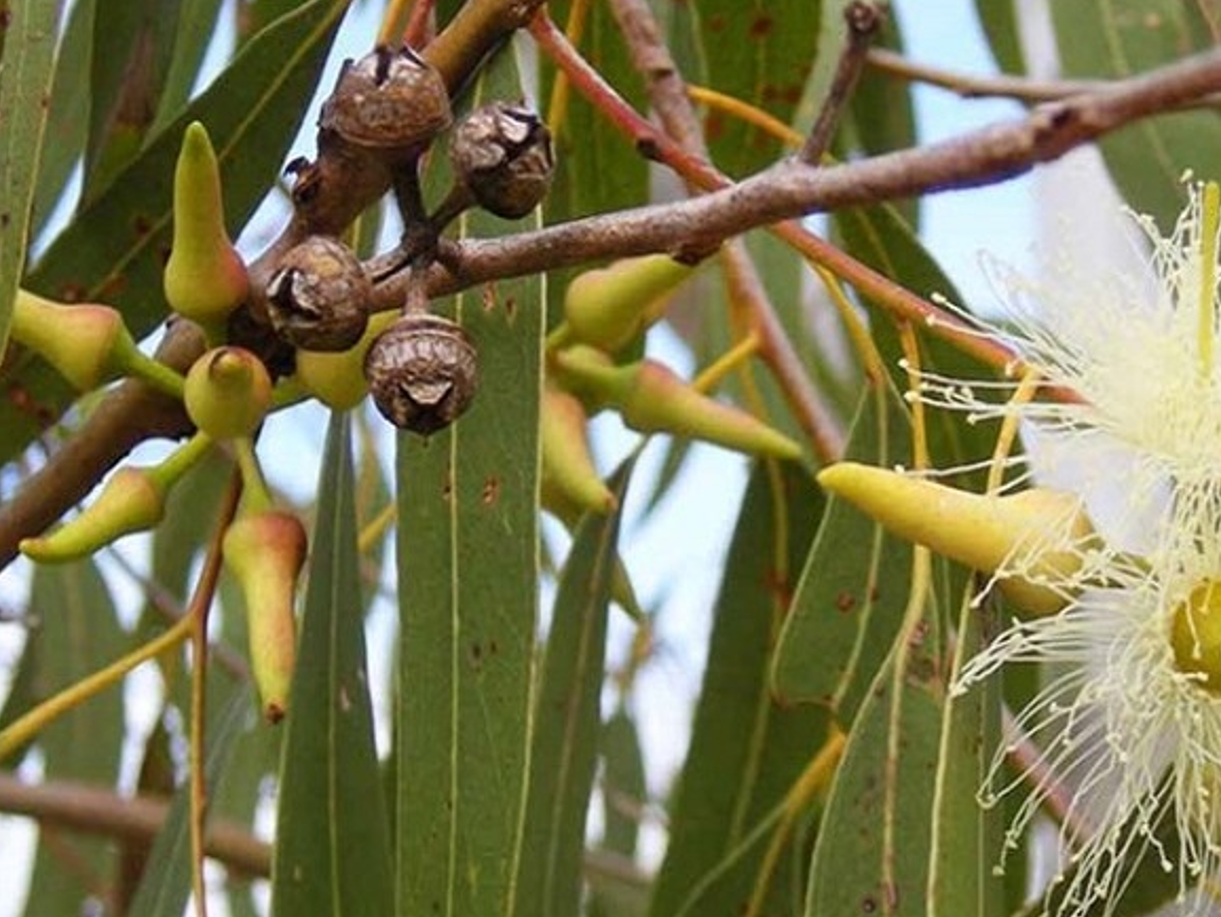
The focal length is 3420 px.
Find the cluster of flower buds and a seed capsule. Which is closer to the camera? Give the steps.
Cluster of flower buds: at (626, 383), depth ≈ 25.0 cm
Seed capsule: at (387, 104), depth ≈ 20.5 cm
Comparison: 20.5 < 25.0
Answer: seed capsule
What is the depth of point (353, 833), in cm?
26.1
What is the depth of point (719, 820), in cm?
30.2
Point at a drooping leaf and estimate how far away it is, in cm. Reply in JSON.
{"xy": [470, 666], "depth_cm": 23.1}
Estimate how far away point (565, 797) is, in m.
0.29
